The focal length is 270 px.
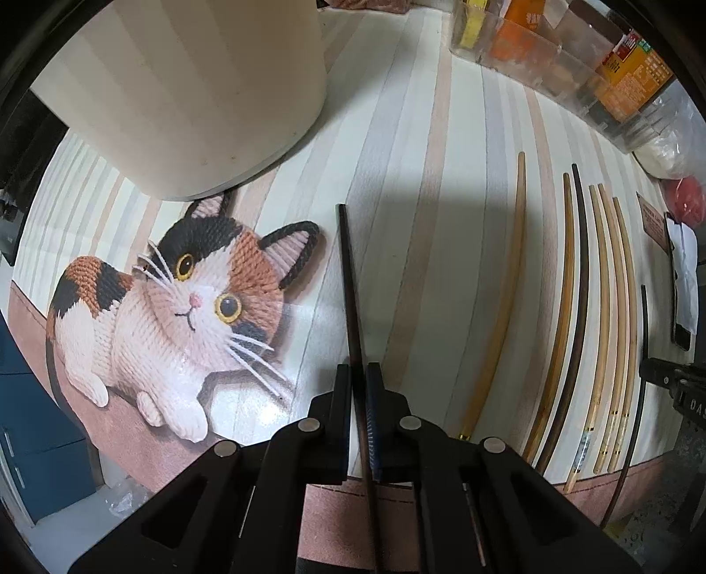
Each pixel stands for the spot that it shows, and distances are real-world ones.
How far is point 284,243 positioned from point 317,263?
0.068ft

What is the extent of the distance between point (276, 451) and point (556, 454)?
18.0 centimetres

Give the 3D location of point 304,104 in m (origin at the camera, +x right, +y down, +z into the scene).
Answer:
(-0.028, -0.109, 0.119)

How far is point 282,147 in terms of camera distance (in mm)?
132

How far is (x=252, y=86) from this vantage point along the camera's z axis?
84 mm

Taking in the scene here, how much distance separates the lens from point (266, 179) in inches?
5.51

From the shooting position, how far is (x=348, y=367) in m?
0.112

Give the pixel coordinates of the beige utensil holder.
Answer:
(185, 88)

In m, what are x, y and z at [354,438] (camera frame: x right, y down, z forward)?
(-0.001, 0.069, 0.124)

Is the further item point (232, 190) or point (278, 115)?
point (232, 190)

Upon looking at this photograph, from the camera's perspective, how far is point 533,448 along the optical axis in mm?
122

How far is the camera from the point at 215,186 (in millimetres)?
129

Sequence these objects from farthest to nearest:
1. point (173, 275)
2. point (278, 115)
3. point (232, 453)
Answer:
point (173, 275), point (278, 115), point (232, 453)

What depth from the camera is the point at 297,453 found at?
63mm

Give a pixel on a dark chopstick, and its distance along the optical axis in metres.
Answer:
(349, 283), 0.132 metres

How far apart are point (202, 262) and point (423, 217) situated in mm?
126

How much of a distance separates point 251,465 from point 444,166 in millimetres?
170

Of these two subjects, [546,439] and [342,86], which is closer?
[546,439]

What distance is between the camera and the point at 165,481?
120 mm
